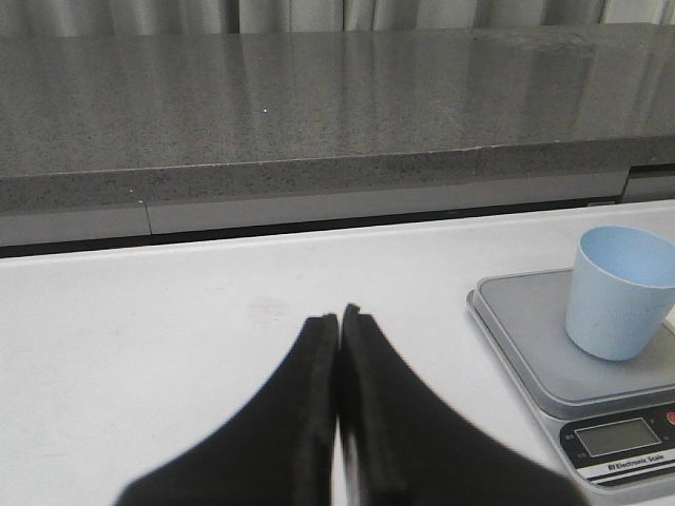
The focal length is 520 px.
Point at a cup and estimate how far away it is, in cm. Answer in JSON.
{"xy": [622, 290], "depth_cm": 34.4}
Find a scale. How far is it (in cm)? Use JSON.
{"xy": [603, 411], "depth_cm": 36.9}
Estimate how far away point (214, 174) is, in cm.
54.7
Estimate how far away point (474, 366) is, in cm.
43.8
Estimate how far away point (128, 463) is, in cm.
36.2
